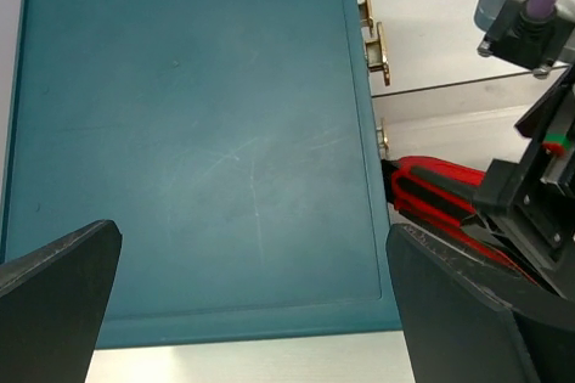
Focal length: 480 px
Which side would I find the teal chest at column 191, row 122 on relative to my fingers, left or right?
left

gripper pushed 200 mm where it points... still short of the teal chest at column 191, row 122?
no

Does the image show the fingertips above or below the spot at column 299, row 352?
above

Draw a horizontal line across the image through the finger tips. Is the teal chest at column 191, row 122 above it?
yes

